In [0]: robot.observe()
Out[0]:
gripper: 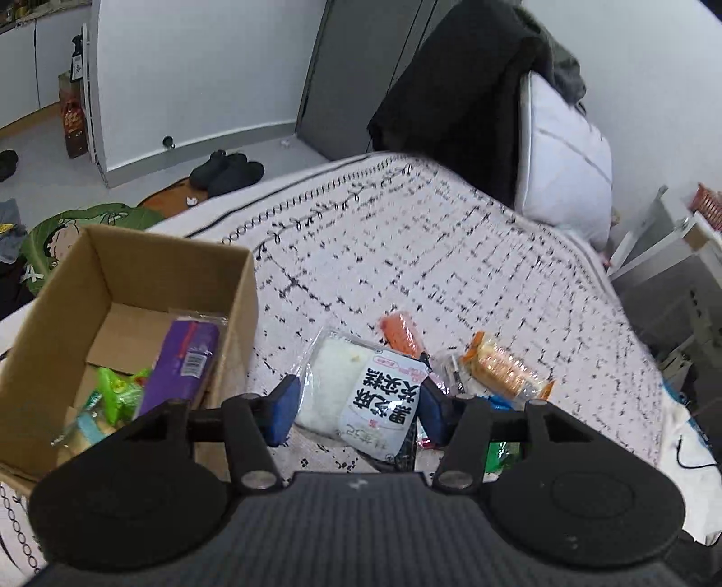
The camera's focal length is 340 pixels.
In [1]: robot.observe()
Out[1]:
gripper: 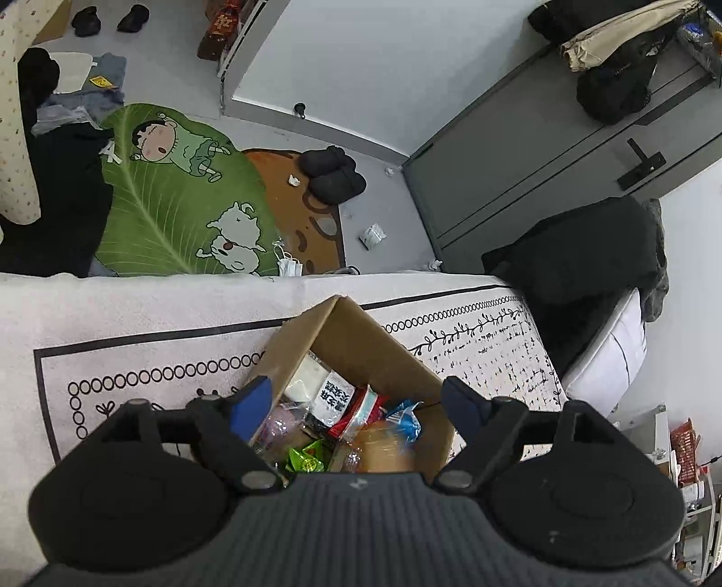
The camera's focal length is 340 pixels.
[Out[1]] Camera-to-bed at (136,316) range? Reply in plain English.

I'd say 9 inches.

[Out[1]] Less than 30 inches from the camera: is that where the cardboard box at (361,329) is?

Yes

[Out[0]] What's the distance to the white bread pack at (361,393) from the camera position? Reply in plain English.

About 5 inches from the camera.

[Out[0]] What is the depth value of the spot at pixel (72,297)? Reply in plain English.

About 7 inches.

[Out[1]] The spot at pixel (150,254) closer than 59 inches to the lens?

Yes

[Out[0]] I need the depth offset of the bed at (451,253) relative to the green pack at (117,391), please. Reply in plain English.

9 inches behind.

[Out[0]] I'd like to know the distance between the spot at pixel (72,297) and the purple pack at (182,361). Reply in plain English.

Somewhere around 4 inches.

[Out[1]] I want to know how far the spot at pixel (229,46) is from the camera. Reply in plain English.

38 inches, roughly.

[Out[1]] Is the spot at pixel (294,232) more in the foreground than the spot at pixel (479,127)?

Yes

